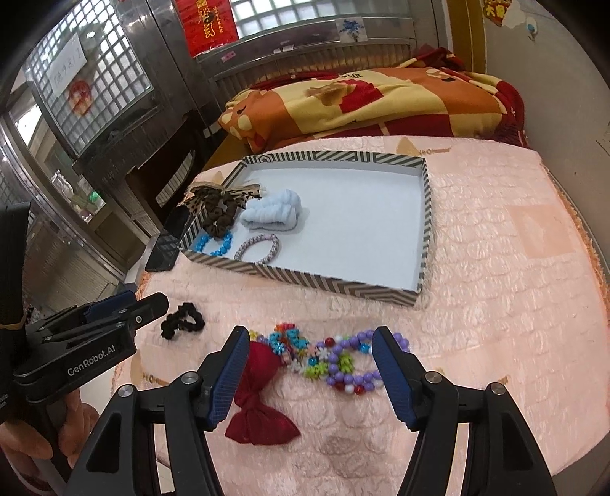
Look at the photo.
Tell me the distance from the viewpoint to the spot at pixel (321, 442).
a) 10.2 cm b) 6.0 cm c) 17.4 cm
c)
Tell me the distance from the viewpoint to the spot at pixel (382, 105).
a) 33.1 cm b) 61.4 cm c) 114.0 cm
a)
Tell me the distance from the viewpoint to the spot at pixel (235, 235).
a) 57.7 cm b) 34.1 cm
b)
Tell me the distance from the viewpoint to the spot at pixel (477, 409).
a) 50.3 cm b) 11.7 cm c) 5.7 cm d) 24.3 cm
c)
Tell me the distance from the viewpoint to the spot at pixel (491, 379).
a) 34.8 cm b) 76.3 cm c) 15.8 cm
c)
Tell me the distance from the viewpoint to the spot at pixel (255, 345).
a) 21.8 cm b) 31.1 cm
a)
Would the spot at pixel (403, 457) be more than 10 cm from the camera in this shot?
a) No b) Yes
b)
